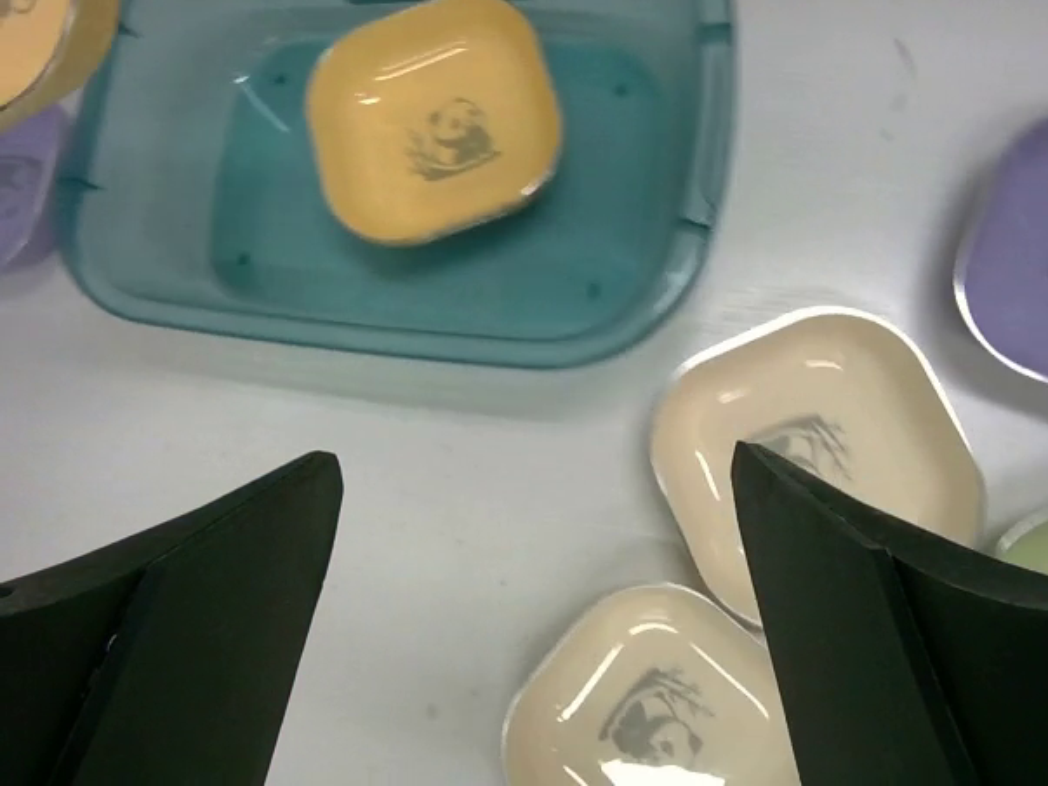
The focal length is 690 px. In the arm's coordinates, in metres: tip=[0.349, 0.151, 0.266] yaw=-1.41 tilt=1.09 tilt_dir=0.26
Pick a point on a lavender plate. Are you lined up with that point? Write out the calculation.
Lavender plate: at (1033, 277)
Where the gripper would land if lowered straight down: (633, 494)
Gap right in the picture ≈ 0.215 m
Gap up in the picture ≈ 0.107 m
Picture right, in the arm's axes = (cos(yaw), sin(yaw)) = (cos(-1.41), sin(-1.41)) = (0.160, -0.987)
Picture up, in the arm's axes = (-sin(yaw), cos(yaw)) = (0.987, 0.160)
Move = gap right × picture right + gap up × picture up = 0.215 × (0.160, -0.987) + 0.107 × (0.987, 0.160) = (0.140, -0.195) m
Target = tip + move = (0.349, 0.151) + (0.140, -0.195) = (0.489, -0.044) m
Distance to move = √(0.140² + (-0.195)²) = 0.240 m
Lined up (within 0.02 m)? 0.240 ≥ 0.02, so no
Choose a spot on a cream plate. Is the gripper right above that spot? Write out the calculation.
Cream plate: at (828, 386)
Where the gripper would land if lowered straight down: (633, 494)
Gap right in the picture ≈ 0.107 m
Gap up in the picture ≈ 0.056 m
Picture right, in the arm's axes = (cos(yaw), sin(yaw)) = (cos(-1.41), sin(-1.41)) = (0.160, -0.987)
Picture up, in the arm's axes = (-sin(yaw), cos(yaw)) = (0.987, 0.160)
Move = gap right × picture right + gap up × picture up = 0.107 × (0.160, -0.987) + 0.056 × (0.987, 0.160) = (0.072, -0.097) m
Target = tip + move = (0.349, 0.151) + (0.072, -0.097) = (0.421, 0.054) m
Distance to move = √(0.072² + (-0.097)²) = 0.121 m
Lined up (within 0.02 m)? 0.121 ≥ 0.02, so no
